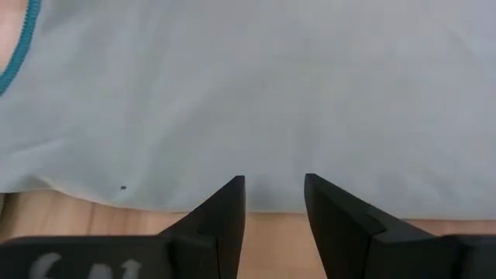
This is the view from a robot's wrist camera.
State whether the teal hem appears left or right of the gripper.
left
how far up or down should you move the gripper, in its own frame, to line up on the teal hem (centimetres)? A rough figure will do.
up: 8
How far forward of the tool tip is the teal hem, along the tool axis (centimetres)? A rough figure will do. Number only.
11
